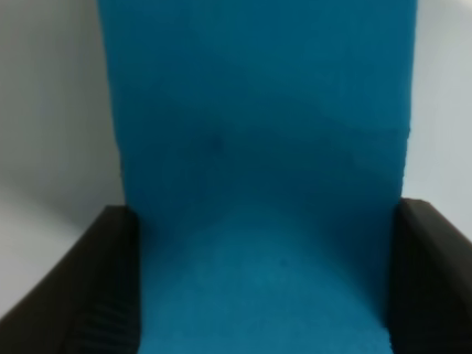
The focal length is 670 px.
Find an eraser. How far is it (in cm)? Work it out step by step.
Position in the image: (259, 54)
Edge pixels: (111, 106), (409, 106)
Apparent size = 409 - 111 = 298 px
Real size: about 5.0 cm
Distance from the camera = focal length * real size / apparent size = 670 * 5.0 / 298 = 11.2 cm
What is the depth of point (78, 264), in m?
0.10
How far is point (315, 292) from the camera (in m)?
0.12
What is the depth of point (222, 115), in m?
0.11
